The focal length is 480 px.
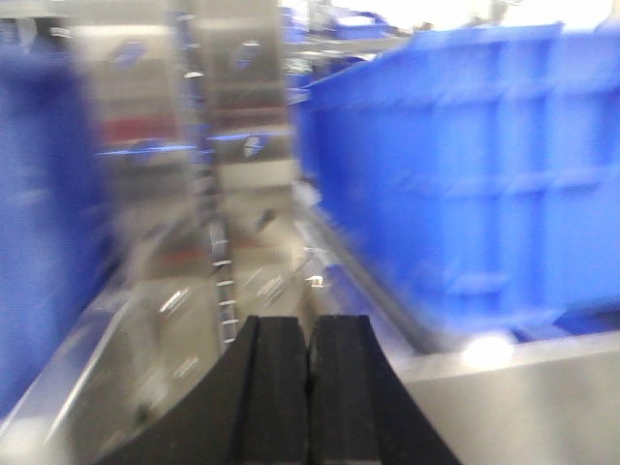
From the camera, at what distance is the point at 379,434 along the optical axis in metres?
0.072

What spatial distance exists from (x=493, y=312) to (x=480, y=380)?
4.3cm

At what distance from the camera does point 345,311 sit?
0.989ft

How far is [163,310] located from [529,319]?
0.215 m

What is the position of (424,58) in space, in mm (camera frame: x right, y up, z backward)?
(66, 80, -253)

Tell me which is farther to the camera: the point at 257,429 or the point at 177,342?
the point at 177,342

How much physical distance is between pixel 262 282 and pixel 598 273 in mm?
198

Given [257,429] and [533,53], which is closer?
[257,429]

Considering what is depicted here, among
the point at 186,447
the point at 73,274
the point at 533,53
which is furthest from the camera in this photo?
the point at 73,274

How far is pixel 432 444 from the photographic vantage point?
71 mm

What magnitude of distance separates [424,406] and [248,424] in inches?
7.39

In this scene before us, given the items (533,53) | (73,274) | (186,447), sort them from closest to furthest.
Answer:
(186,447), (533,53), (73,274)

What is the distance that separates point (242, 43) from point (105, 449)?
0.749ft

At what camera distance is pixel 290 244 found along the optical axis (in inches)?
12.36

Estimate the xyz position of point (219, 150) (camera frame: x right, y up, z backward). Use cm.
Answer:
(-4.6, 3.5, -27.6)

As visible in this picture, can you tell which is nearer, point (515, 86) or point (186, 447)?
point (186, 447)

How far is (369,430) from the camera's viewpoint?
0.072m

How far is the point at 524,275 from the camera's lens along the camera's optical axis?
0.269 m

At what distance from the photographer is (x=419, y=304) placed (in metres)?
0.296

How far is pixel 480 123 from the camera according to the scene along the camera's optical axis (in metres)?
0.249

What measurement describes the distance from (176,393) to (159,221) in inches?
4.54

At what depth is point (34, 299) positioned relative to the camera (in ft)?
0.843

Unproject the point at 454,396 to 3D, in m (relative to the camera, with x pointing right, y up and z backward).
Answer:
(0.078, -0.092, -0.242)
